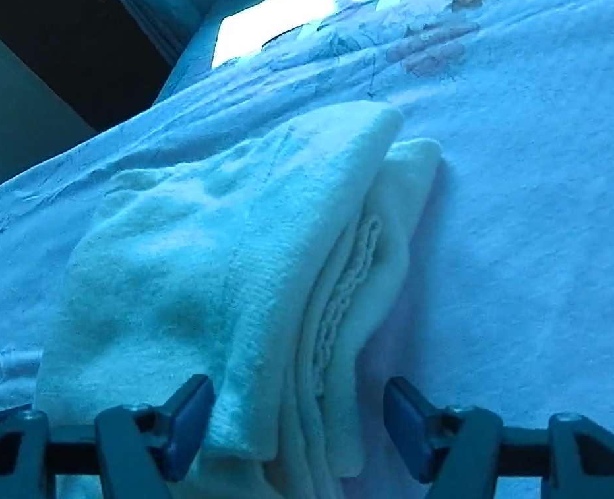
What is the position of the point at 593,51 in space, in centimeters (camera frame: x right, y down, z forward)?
(13.1, -9.3, 18.5)

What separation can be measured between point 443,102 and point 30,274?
14.91 inches

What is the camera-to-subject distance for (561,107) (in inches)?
7.09

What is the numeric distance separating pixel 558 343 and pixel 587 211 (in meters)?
0.050

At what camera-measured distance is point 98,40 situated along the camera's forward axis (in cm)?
202.0

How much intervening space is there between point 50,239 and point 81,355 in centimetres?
28.2

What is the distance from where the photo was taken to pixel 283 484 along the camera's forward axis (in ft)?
0.376

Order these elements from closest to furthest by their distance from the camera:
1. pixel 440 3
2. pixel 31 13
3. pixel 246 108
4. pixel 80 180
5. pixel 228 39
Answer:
pixel 440 3, pixel 246 108, pixel 80 180, pixel 228 39, pixel 31 13

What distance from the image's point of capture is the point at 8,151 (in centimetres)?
218.6

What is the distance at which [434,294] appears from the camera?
0.167 meters

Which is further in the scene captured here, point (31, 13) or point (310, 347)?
point (31, 13)

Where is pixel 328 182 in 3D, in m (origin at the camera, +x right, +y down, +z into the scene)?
(0.007, -0.020, 0.149)

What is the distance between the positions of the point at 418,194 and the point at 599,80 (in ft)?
0.321

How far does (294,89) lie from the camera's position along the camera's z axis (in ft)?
1.027

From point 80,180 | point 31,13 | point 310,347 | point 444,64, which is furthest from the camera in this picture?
point 31,13

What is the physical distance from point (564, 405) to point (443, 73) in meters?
0.179

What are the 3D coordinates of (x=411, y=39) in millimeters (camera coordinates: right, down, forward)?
(64, -129, 277)

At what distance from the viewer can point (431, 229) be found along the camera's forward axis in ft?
0.605

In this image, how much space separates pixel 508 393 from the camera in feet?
0.436

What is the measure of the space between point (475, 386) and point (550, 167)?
8.8cm

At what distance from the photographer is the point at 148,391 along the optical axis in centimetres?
15.4

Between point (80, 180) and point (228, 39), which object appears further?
point (228, 39)

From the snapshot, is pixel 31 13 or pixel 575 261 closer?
pixel 575 261
